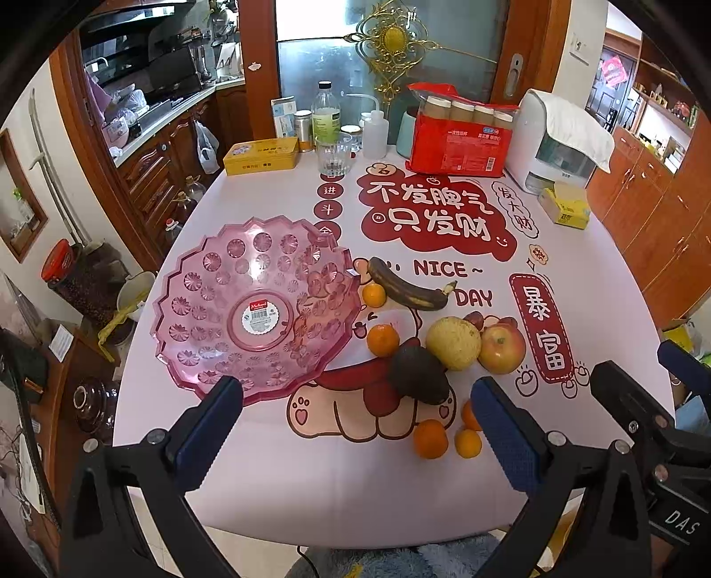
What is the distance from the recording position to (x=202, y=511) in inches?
8.54

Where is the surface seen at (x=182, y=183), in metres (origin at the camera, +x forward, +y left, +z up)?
(1.339, 1.064, 0.731)

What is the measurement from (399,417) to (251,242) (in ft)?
1.056

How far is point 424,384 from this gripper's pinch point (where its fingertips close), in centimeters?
18.1

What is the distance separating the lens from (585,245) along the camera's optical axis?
508 millimetres

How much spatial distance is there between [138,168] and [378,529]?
1594mm

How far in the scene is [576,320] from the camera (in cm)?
38.3

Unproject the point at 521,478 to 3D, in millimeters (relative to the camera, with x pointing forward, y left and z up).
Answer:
(61, -53, -56)

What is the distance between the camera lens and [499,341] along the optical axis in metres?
0.303

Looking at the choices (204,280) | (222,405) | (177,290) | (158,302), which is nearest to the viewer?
(222,405)

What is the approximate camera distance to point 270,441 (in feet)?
0.916

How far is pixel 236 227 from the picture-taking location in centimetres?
38.0

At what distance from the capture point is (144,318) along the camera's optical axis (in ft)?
1.173

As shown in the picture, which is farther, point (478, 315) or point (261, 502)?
point (478, 315)

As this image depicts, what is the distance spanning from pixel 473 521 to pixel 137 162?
1.685 meters

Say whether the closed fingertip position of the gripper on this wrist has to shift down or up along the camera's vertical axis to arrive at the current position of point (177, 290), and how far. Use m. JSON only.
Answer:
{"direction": "up", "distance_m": 0.050}

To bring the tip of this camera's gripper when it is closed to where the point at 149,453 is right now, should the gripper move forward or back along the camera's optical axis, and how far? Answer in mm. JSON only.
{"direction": "back", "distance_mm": 76}

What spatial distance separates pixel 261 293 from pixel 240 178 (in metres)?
0.368

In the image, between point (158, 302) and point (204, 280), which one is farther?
point (204, 280)

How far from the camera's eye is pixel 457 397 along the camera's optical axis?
1.036 feet

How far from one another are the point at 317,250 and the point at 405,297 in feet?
0.448

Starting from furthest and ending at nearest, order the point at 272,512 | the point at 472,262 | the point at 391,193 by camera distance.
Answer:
the point at 391,193, the point at 472,262, the point at 272,512

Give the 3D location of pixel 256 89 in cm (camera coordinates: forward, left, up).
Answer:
(54.0, 26.5, 57.5)

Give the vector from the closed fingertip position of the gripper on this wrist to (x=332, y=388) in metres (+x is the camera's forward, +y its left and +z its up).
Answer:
(0.189, 0.026, -0.071)

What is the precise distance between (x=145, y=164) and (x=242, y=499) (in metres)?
1.518

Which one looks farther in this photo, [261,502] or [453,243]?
[453,243]

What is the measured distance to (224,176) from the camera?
0.587 m
